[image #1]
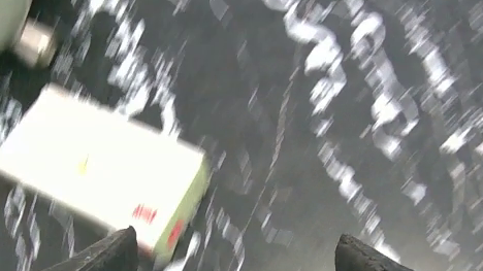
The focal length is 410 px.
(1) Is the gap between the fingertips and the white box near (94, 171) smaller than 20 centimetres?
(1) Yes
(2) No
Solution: 1
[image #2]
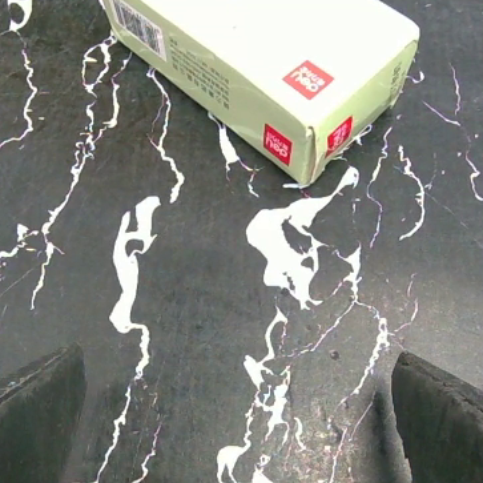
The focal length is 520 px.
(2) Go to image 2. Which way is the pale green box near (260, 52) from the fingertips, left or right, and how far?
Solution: right: 0.8 centimetres
